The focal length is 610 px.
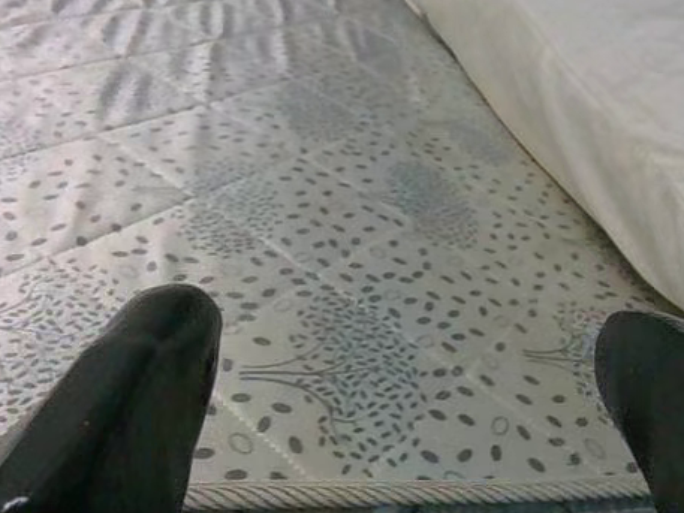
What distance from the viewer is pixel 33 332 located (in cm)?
28.8

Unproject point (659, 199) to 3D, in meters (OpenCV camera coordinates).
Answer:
(0.170, -0.030, 0.321)

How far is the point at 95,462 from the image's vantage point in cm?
6.1

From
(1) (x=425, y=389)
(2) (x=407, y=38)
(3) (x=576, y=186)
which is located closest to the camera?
(1) (x=425, y=389)

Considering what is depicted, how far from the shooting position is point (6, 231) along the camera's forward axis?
13.43 inches

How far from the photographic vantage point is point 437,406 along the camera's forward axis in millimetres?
290

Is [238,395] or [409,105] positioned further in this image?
[409,105]

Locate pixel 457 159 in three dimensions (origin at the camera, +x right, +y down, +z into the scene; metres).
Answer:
(0.094, -0.078, 0.495)

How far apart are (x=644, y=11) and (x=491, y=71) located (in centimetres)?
17.9

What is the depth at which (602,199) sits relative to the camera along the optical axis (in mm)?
379

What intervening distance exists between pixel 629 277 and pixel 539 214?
0.08m

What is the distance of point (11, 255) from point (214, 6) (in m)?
0.43

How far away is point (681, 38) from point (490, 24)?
23.8 centimetres

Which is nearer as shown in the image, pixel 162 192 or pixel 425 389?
pixel 425 389

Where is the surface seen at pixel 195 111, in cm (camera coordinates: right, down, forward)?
(-11.1, -11.0, 48.0)

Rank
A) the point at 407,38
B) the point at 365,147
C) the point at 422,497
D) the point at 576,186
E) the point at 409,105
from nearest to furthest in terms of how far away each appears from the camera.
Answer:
the point at 422,497, the point at 576,186, the point at 365,147, the point at 409,105, the point at 407,38

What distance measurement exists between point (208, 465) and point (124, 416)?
0.20m

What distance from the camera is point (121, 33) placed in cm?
57.4

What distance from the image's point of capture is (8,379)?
267 millimetres

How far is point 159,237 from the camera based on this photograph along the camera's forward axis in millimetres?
355

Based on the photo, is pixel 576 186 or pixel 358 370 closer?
pixel 358 370

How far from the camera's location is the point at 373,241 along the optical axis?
38.4 centimetres

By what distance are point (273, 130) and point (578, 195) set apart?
0.23 metres
